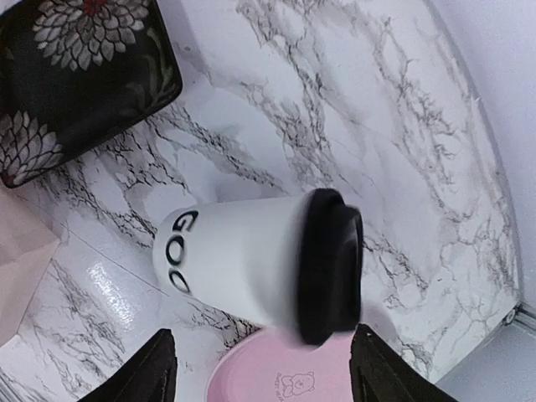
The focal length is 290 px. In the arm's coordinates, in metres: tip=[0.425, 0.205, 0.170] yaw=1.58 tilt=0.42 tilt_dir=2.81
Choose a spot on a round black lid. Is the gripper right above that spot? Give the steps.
Round black lid: at (333, 215)
Spot straight below the gripper: (235, 247)
Offset right in the picture ~ 0.036 m
Offset up in the picture ~ 0.042 m
Picture right, in the arm's axes = (cos(yaw), sin(yaw)) = (cos(1.58), sin(1.58)) = (-0.009, 1.000)
Picture up, in the arm's axes = (-sin(yaw), cos(yaw)) = (-1.000, -0.009)
Move = offset right * picture right + offset up * picture up = 0.036 * (-0.009, 1.000) + 0.042 * (-1.000, -0.009) = (-0.042, 0.036) m
New position = tip + move = (0.425, 0.205) + (-0.042, 0.036) = (0.383, 0.241) m
Length of the move = sqrt((-0.042)**2 + 0.036**2) = 0.055 m
Lined up (within 0.02 m)? 0.055 >= 0.02, so no
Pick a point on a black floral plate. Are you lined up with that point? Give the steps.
Black floral plate: at (88, 66)
Spot straight below the gripper: (235, 247)
Offset right in the picture ~ -0.133 m
Offset up in the picture ~ 0.164 m
Picture right, in the arm's axes = (cos(yaw), sin(yaw)) = (cos(1.58), sin(1.58)) = (-0.009, 1.000)
Picture up, in the arm's axes = (-sin(yaw), cos(yaw)) = (-1.000, -0.009)
Move = offset right * picture right + offset up * picture up = -0.133 * (-0.009, 1.000) + 0.164 * (-1.000, -0.009) = (-0.163, -0.134) m
New position = tip + move = (0.425, 0.205) + (-0.163, -0.134) = (0.262, 0.071) m
Length of the move = sqrt((-0.163)**2 + (-0.134)**2) = 0.211 m
Lined up (within 0.02 m)? 0.211 >= 0.02, so no
